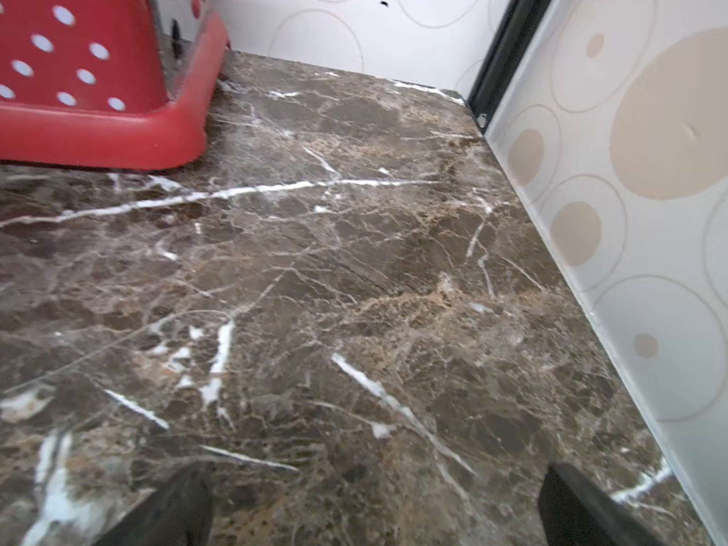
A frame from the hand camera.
Prompt: If I'm looking through this camera, how far away is the red dotted toaster @ (29, 64)? Report lengths in mm. Answer in a sentence.
Response: From the lens, the red dotted toaster @ (29, 64) is about 168 mm away.

Prompt: I want to know how far the surface at (656, 203) is from the surface at (168, 124). Report lengths in mm. Answer in a sentence.
Response: The distance separating the surface at (656, 203) and the surface at (168, 124) is roughly 342 mm.

Prompt: What's the spatial distance between the surface at (69, 456) and the red dotted toaster @ (29, 64)? Report lengths in mm. Answer in a sentence.
Response: The surface at (69, 456) and the red dotted toaster @ (29, 64) sit about 161 mm from each other.

Prompt: The surface at (71, 89) to the surface at (255, 332), how far? Report lengths in mm. Answer in a sentence.
Response: The actual distance between the surface at (71, 89) and the surface at (255, 332) is close to 141 mm.

